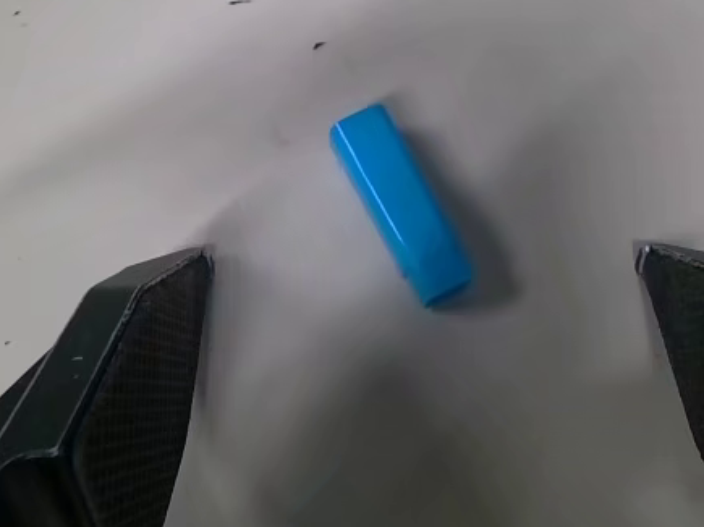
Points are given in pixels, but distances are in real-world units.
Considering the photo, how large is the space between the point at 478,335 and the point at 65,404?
6.2 cm

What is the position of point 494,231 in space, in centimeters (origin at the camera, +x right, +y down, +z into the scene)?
(2.3, -0.5, 10.5)

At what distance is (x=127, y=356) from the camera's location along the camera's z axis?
2.73 inches

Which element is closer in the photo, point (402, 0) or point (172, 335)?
point (172, 335)

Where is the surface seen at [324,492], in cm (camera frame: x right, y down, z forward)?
(-0.4, 3.3, 9.4)

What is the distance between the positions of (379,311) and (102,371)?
1.89 inches

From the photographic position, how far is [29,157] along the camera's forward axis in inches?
4.29

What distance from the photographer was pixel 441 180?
107 millimetres

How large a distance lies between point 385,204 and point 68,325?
0.163 ft

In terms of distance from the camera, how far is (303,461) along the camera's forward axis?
3.74 inches

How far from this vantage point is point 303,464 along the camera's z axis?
95 mm

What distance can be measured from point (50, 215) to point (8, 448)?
0.058 metres

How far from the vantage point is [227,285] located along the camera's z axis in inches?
4.05

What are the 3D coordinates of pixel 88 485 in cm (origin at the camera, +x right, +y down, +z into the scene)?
(-2.5, 2.1, 6.1)

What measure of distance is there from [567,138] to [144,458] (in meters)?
0.083

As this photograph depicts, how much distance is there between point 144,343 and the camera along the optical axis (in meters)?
0.074

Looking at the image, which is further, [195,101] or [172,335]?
[195,101]

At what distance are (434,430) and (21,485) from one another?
5.8 cm

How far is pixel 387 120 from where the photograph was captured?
10.4cm

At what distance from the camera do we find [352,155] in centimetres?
10.2

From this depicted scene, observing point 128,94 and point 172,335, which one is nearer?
point 172,335
